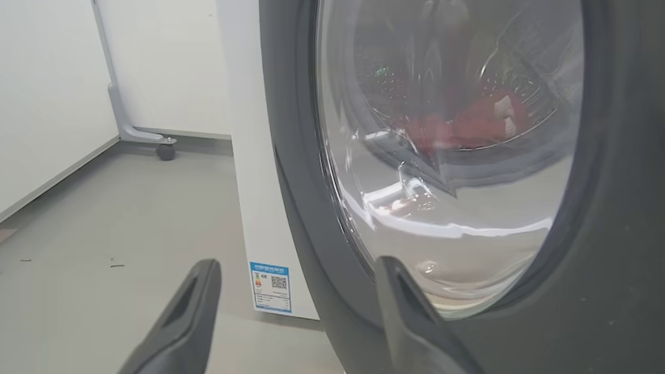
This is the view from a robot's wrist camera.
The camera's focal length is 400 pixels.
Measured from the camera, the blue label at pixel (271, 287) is 0.627 m away.
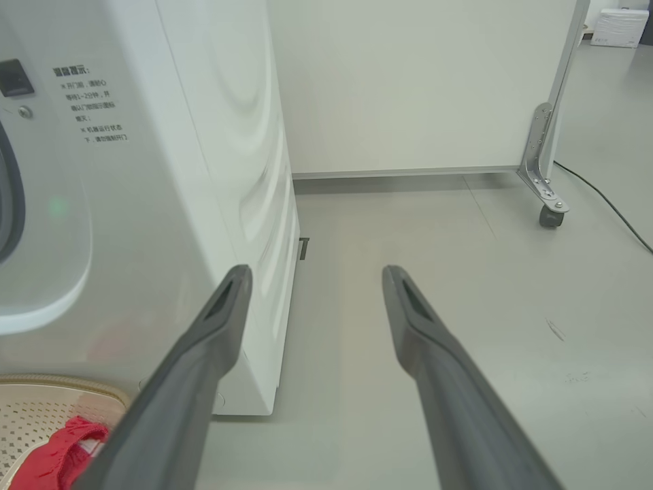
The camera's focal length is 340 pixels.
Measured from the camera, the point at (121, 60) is 0.186 m away.
